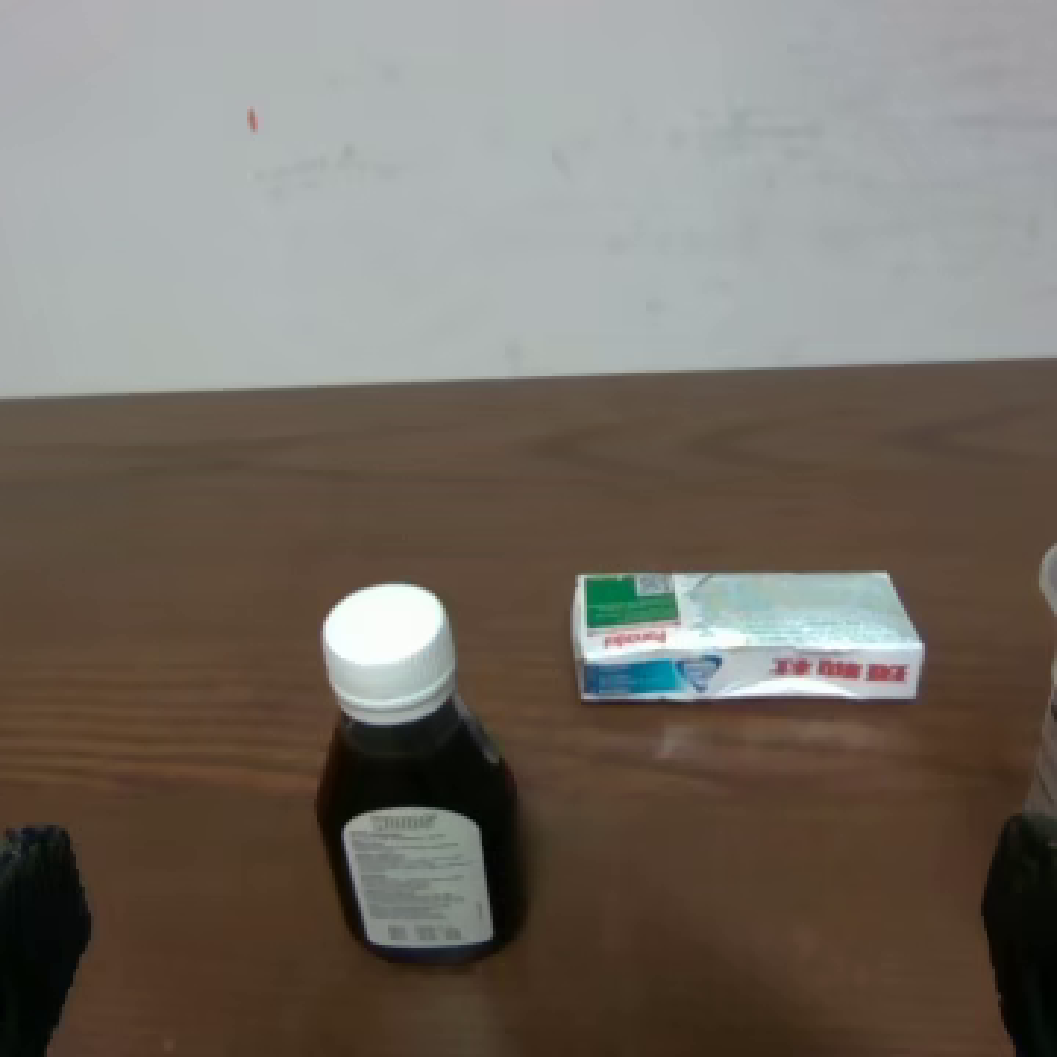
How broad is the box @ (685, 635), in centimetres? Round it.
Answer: 5
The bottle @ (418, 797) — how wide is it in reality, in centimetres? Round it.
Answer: 5
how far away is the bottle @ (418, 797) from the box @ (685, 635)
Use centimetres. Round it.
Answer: 13
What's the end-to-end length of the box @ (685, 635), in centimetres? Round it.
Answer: 12
